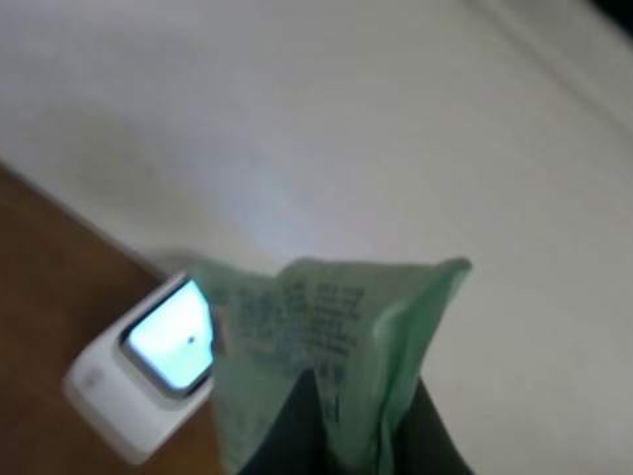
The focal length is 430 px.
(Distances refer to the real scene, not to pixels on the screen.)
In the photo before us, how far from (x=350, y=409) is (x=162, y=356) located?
0.999 ft

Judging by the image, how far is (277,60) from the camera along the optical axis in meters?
0.28

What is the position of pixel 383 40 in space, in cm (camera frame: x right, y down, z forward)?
(3.9, -11.6, 24.8)

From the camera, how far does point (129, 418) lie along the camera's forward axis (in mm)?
354

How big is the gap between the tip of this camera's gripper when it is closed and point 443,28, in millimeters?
214

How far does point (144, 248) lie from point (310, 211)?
0.693 feet

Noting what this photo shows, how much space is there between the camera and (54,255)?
42.2cm

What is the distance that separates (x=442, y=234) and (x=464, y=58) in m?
0.12

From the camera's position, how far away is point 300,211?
0.35m

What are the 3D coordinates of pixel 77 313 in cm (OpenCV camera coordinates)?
(-21.3, 6.8, 40.0)

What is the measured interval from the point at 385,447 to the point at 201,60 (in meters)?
0.30

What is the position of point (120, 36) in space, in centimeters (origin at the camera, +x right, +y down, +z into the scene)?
(-13.9, -14.4, 31.5)

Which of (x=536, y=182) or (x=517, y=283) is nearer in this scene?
(x=536, y=182)

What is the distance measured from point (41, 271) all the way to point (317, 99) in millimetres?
304

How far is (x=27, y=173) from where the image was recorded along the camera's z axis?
458 millimetres

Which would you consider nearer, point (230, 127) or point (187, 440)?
point (230, 127)

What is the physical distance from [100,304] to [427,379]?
1.049 feet

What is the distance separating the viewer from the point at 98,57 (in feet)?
1.10

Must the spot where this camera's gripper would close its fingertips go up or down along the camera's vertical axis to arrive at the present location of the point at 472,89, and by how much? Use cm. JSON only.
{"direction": "up", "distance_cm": 12.2}

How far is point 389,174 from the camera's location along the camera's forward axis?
0.969ft

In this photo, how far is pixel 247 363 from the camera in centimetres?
12.3

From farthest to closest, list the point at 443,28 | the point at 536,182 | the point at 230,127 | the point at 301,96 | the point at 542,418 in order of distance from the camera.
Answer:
the point at 542,418 > the point at 230,127 > the point at 301,96 > the point at 536,182 > the point at 443,28

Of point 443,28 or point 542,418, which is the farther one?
point 542,418

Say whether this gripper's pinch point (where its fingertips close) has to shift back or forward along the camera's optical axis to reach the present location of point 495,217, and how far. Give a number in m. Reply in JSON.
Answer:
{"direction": "forward", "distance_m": 0.188}

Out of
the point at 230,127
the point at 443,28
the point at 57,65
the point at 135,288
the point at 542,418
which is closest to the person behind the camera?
the point at 443,28

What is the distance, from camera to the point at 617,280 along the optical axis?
0.28 metres

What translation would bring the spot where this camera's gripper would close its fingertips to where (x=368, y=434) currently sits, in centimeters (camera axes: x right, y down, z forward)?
(0.0, -0.5, -3.0)
